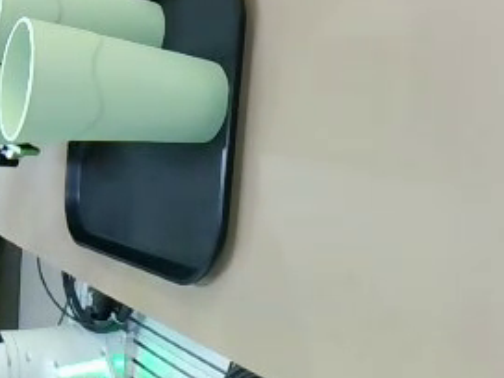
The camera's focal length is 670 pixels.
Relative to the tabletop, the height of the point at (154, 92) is 6.9 centimeters.
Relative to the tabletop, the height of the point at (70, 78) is 13.5 centimeters.
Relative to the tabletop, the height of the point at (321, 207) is 0.0 centimeters.
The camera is 28.3 centimeters above the tabletop.
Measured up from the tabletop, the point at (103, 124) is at 10.1 centimeters.
